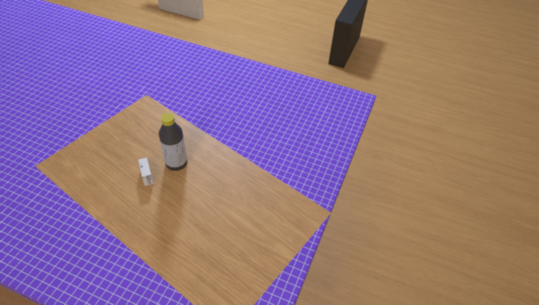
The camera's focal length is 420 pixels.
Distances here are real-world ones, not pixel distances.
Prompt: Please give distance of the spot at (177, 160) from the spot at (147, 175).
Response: approximately 8.1 centimeters

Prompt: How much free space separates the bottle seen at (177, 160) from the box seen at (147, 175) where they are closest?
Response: approximately 4.0 centimeters

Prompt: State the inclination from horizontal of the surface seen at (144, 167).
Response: approximately 0°

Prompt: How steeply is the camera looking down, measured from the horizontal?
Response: approximately 48°

